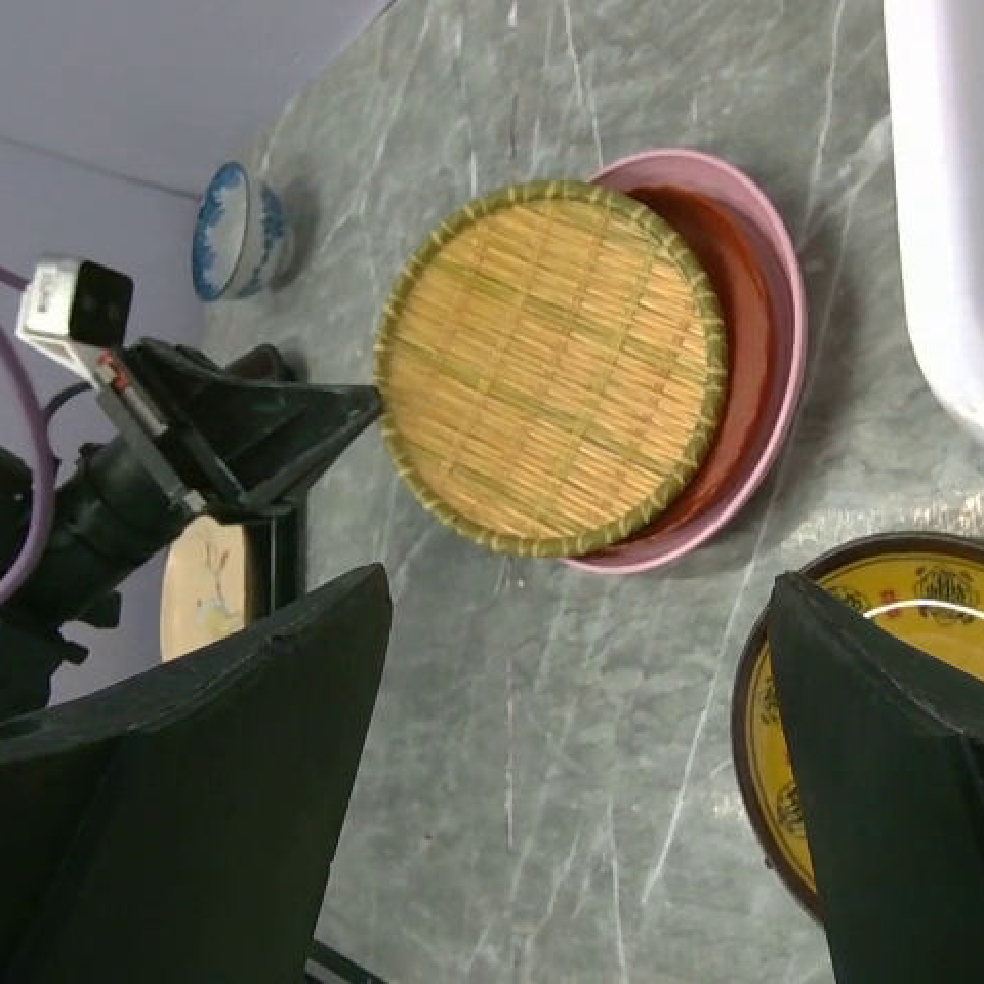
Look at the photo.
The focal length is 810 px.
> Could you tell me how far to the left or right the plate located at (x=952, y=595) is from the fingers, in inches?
right 5.0 inches
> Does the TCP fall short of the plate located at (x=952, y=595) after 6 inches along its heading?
no
